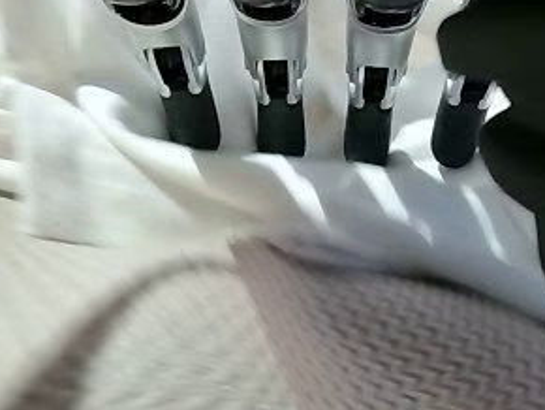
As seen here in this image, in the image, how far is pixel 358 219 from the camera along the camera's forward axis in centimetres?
13.9

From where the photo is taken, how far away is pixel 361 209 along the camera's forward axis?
0.460 ft

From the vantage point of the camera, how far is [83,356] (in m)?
0.096

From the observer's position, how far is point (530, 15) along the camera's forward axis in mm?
56

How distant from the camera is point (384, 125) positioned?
154mm

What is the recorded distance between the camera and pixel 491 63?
64 mm
